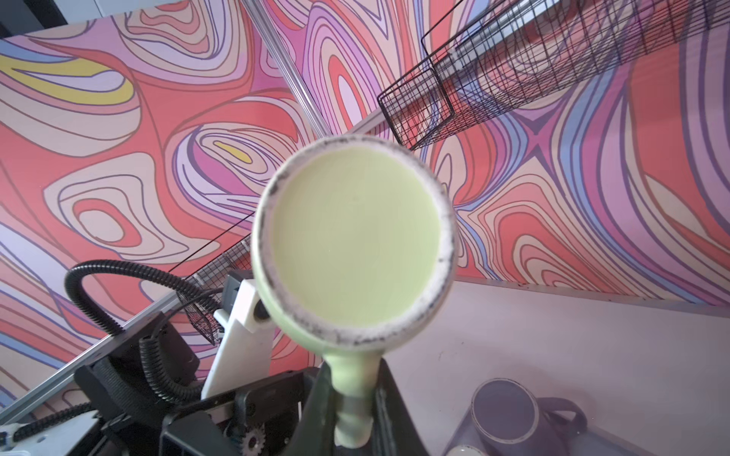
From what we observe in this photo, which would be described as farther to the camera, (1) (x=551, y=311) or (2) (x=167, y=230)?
(2) (x=167, y=230)

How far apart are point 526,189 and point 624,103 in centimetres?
16.9

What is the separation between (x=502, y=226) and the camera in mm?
553

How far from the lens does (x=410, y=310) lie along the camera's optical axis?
6.2 centimetres

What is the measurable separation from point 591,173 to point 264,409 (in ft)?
1.73

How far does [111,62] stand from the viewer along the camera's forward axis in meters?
0.58

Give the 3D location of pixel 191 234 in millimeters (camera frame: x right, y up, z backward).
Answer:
(-396, -17, -638)

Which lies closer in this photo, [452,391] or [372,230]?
[372,230]

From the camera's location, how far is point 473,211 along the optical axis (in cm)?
58.9

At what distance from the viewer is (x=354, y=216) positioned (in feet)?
0.21

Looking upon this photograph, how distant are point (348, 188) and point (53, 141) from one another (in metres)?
0.78

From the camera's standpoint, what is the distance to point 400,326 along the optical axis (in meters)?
0.06

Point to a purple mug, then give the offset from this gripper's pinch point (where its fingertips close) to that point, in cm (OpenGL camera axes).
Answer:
[506, 414], offset (18.3, -15.4, -20.2)

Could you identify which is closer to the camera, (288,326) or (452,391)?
(288,326)

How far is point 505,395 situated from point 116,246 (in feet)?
2.52

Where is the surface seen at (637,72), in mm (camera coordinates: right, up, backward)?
(355, 178, -316)

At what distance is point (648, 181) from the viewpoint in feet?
1.16

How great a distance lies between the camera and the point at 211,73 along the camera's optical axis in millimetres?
681
